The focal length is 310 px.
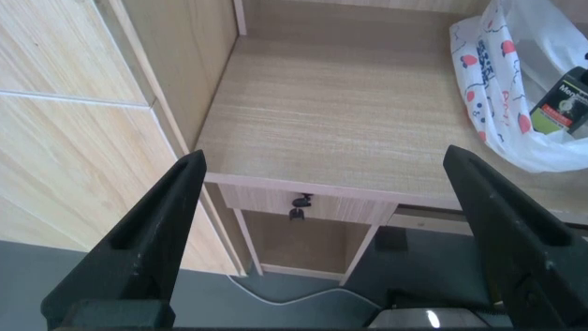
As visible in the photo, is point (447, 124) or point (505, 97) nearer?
point (505, 97)

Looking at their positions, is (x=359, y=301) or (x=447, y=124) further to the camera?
(x=359, y=301)

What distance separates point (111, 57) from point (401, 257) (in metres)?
1.076

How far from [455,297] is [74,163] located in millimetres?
1145

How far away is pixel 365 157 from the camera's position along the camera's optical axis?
464 mm

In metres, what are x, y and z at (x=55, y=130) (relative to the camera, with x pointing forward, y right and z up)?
(0.421, -0.335, 0.049)

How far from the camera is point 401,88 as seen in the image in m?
0.550

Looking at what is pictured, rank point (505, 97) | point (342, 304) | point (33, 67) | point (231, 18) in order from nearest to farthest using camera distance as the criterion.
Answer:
point (33, 67) < point (505, 97) < point (231, 18) < point (342, 304)

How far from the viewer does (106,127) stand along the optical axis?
1.317 ft

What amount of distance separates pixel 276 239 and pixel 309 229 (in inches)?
4.56

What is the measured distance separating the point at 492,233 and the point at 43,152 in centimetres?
59.6

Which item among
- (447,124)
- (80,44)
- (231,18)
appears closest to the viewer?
(80,44)

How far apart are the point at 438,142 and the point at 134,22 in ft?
1.455

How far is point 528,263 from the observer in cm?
8.0

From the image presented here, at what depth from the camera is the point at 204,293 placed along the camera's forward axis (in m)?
1.018

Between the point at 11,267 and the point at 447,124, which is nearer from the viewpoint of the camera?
the point at 447,124

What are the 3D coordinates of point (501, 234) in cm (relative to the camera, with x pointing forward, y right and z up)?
(9.2, 6.3, -2.1)

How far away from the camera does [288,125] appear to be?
0.495 meters

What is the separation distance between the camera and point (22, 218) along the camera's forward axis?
0.781 m

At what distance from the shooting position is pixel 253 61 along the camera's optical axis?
1.891 feet

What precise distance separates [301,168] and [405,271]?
2.690 feet

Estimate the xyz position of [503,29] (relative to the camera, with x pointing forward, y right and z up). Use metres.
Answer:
(0.481, 0.332, 0.216)

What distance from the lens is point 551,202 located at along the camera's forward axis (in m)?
0.437
